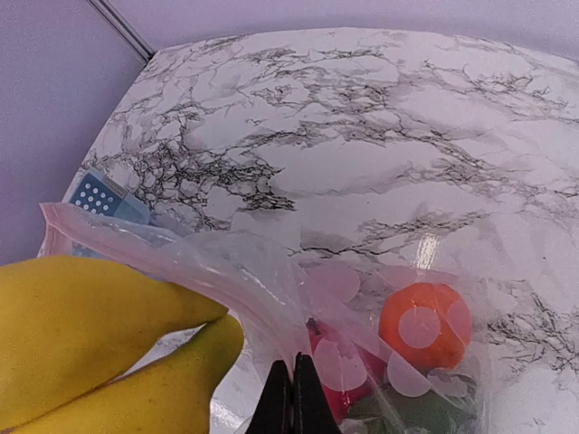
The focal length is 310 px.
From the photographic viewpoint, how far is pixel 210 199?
0.390m

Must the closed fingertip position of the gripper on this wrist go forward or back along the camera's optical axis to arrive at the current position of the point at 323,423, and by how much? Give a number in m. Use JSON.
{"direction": "back", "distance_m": 0.034}

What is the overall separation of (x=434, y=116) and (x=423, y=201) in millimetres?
109

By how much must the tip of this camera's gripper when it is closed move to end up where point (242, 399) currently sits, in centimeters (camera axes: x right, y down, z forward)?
(-4.1, 13.0, 17.6)

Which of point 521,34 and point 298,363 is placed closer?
point 298,363

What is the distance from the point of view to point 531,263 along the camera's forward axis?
217 millimetres

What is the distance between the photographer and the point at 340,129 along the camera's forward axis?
355mm

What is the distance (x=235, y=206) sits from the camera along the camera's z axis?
0.369 meters

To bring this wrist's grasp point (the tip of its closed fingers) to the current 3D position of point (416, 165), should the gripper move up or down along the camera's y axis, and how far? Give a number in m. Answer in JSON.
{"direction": "up", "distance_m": 0.104}

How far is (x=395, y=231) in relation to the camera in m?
0.283

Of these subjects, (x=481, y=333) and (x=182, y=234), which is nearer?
(x=481, y=333)

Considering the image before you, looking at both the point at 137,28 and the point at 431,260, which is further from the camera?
the point at 137,28

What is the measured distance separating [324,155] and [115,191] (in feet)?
0.830

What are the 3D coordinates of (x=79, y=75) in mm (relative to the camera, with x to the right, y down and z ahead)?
(-498, -342, 600)

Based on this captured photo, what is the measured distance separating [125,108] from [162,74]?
11.3 cm

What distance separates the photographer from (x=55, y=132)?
1.926ft

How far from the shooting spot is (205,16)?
21.57 inches

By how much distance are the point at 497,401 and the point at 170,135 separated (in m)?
0.555

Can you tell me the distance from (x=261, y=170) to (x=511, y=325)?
1.038ft

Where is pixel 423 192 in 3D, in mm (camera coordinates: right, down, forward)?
(140, -22, 287)

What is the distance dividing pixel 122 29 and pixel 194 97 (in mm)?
409

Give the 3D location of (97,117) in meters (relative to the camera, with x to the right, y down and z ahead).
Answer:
(-0.473, -0.250, 0.676)

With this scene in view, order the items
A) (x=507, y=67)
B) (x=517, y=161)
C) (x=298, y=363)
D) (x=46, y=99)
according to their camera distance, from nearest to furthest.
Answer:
1. (x=298, y=363)
2. (x=517, y=161)
3. (x=507, y=67)
4. (x=46, y=99)

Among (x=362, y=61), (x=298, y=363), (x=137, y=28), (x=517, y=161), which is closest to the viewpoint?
(x=298, y=363)

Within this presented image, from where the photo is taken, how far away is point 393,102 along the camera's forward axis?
34.2cm

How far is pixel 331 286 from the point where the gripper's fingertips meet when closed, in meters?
0.191

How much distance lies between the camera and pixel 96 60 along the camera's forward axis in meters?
0.627
